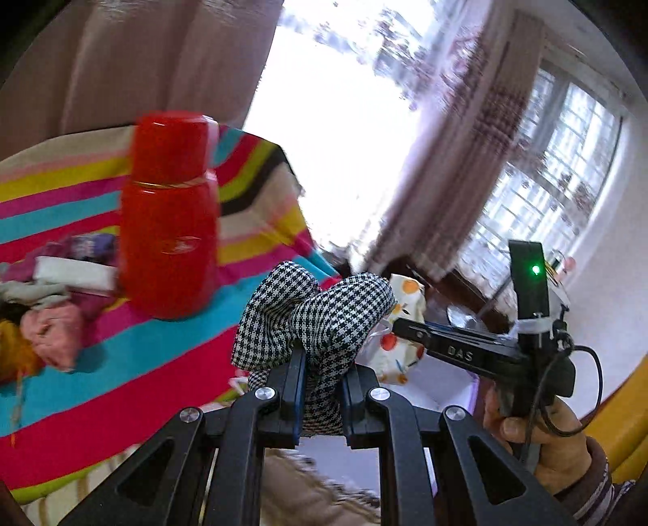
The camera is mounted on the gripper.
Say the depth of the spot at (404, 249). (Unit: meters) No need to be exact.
Around 1.68 m
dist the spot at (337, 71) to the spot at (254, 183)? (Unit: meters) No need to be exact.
Around 0.62 m
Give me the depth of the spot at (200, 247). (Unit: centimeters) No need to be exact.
Around 24 cm
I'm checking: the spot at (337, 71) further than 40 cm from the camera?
Yes
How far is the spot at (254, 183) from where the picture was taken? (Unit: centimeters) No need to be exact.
Around 48 cm
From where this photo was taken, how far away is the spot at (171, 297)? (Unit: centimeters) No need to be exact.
Around 24 cm
